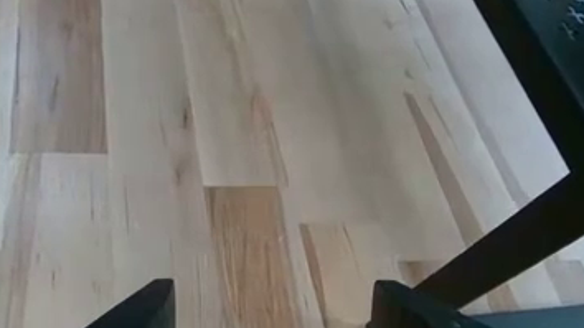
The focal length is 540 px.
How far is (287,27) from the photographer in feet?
1.143

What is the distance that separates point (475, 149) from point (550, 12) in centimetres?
18.1

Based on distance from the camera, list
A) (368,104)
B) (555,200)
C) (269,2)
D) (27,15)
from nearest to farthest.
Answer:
(555,200), (27,15), (368,104), (269,2)

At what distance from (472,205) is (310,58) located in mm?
129

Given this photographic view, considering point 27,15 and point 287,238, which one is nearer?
point 287,238

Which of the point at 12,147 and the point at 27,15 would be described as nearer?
the point at 12,147

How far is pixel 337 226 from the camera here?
0.267m

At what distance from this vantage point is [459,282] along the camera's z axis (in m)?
0.180

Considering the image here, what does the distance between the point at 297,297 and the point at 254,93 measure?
4.83 inches

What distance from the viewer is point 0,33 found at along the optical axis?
0.884 ft

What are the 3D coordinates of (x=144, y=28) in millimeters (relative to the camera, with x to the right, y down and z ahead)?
(-86, -78, 306)

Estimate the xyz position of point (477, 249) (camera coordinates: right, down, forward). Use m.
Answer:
(0.057, 0.027, 0.172)

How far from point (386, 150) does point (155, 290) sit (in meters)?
0.232

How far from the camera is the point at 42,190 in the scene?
22.5 cm

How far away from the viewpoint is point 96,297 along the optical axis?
0.205 m

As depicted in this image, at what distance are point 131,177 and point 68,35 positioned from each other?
0.098m

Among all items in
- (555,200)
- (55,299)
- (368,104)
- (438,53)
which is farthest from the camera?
(438,53)

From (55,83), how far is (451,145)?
0.227 m

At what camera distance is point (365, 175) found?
0.294 metres

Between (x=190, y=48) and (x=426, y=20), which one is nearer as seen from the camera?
(x=190, y=48)

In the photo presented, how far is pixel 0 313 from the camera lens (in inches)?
7.41

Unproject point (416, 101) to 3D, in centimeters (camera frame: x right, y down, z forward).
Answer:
(7.6, -3.8, 34.5)

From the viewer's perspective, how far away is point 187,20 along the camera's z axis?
1.055 ft
